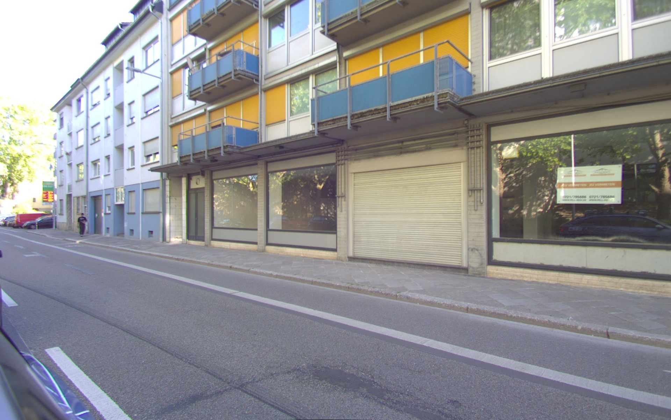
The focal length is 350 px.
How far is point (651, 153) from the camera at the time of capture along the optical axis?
931 cm

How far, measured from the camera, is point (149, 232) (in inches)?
804

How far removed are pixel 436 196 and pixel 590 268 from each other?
133 inches

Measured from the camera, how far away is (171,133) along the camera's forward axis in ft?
60.9

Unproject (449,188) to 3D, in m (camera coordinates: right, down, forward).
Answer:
(2.89, -0.49, 8.42)

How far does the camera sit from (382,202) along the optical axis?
31.8 ft

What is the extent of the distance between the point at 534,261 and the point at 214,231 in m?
12.6

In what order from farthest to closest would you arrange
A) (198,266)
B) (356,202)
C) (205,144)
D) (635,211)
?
(635,211), (205,144), (198,266), (356,202)

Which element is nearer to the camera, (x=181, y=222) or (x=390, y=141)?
(x=390, y=141)

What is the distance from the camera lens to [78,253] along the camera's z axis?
15.6 meters

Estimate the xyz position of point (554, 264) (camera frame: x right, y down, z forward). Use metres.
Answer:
(4.50, 1.08, 6.99)

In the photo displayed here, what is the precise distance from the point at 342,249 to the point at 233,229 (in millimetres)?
5955

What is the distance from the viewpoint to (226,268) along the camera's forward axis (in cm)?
1045

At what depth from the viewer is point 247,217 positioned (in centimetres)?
1718

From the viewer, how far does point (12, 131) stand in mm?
76093

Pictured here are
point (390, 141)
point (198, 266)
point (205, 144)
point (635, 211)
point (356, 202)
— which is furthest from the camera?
point (635, 211)

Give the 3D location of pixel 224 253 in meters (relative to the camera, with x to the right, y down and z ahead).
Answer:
(-4.12, 1.67, 13.54)

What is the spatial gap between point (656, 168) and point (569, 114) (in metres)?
8.83

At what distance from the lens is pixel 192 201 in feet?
55.8

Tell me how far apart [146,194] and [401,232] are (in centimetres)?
1735

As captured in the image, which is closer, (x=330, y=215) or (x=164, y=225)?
(x=164, y=225)

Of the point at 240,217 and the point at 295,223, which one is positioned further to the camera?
the point at 295,223

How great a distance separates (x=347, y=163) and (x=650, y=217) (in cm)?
1569
